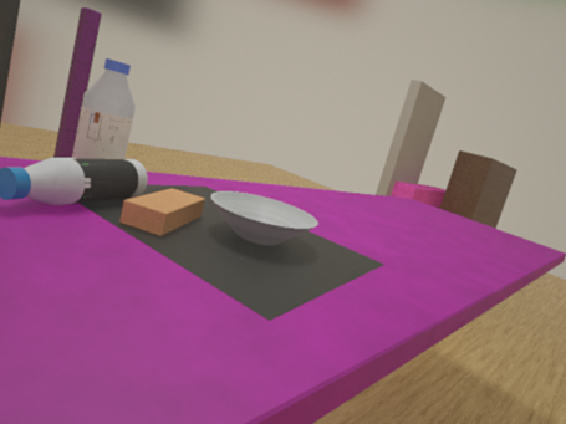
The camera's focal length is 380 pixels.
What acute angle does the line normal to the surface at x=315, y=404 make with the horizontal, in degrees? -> 0 degrees.
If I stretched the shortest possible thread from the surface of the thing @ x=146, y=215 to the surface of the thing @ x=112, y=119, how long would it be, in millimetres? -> 79 mm.
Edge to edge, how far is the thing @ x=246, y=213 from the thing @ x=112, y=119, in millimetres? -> 139 mm.
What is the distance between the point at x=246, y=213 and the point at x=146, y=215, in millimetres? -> 150 mm.
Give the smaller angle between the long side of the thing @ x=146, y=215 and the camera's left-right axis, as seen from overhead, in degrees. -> 79 degrees.
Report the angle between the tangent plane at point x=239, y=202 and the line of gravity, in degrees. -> 45 degrees.
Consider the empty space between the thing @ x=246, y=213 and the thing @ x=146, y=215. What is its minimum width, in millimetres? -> 18 mm.
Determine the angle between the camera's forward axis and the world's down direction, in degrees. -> 77 degrees.
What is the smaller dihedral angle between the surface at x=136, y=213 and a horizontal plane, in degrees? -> 90 degrees.
